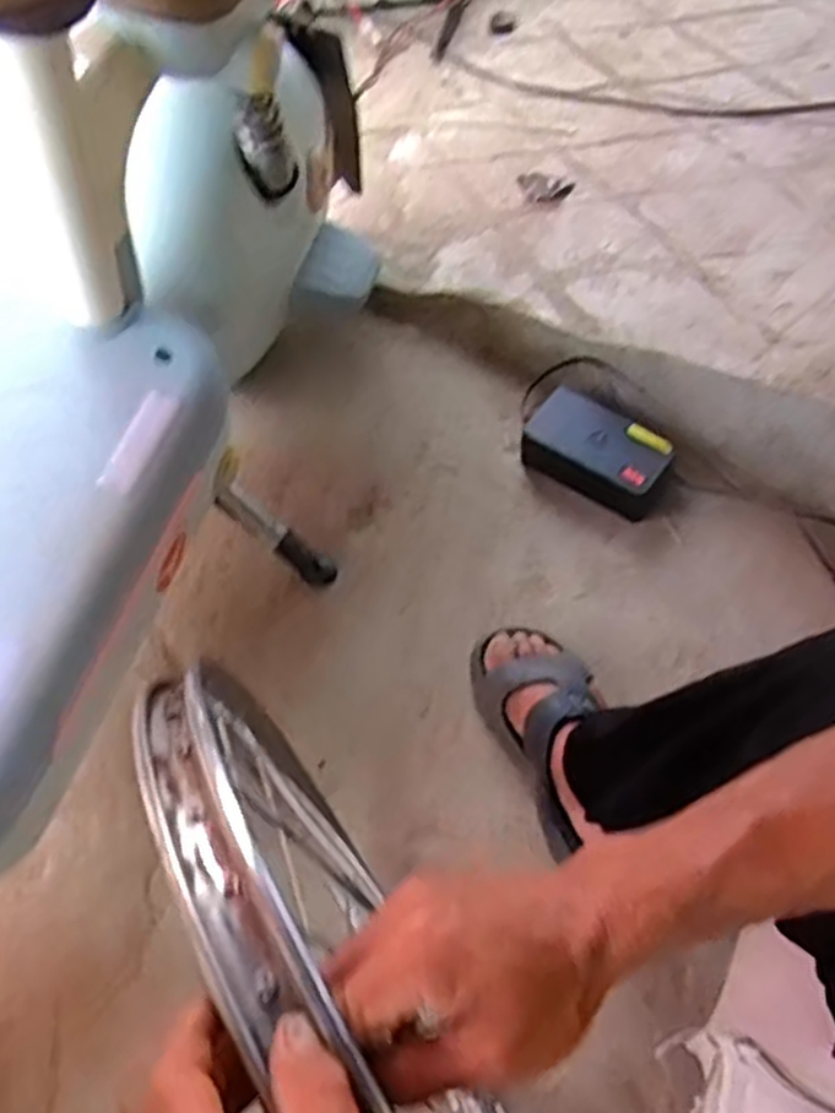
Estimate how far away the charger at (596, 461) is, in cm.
104.6
